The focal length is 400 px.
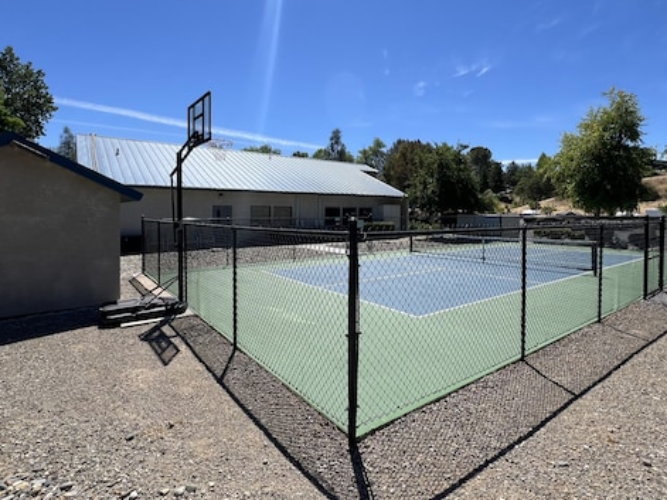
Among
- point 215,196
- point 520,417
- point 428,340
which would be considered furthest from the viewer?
point 215,196

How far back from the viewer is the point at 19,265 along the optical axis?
334 inches

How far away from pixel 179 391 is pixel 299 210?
921 inches

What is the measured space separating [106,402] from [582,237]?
69.9 ft

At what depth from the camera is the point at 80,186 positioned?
8.94m

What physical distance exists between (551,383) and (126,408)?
4.88 m

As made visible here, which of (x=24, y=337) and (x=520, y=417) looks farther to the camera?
(x=24, y=337)

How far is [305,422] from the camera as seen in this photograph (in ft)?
13.9

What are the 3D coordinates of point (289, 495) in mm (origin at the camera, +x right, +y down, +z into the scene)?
(-314, 1800, 3191)

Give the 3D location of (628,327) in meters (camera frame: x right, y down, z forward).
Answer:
(5.22, 1.35, 7.02)

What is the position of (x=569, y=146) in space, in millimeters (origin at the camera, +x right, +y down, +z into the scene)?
(14466, -6356, 23513)

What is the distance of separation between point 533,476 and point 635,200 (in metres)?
24.4

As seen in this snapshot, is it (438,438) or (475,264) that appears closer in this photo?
(438,438)

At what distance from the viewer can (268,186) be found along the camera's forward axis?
26209 mm

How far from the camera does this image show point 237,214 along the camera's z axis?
2546 cm

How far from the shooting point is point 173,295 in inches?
398

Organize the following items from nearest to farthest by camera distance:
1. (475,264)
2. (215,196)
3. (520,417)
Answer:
(520,417)
(475,264)
(215,196)

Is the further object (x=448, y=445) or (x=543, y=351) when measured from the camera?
(x=543, y=351)

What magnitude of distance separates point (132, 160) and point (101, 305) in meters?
17.7

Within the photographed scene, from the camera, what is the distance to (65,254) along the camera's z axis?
8.96m

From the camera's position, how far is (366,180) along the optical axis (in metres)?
33.2

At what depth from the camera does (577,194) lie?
22601 mm

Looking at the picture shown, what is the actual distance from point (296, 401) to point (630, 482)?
3.10 metres
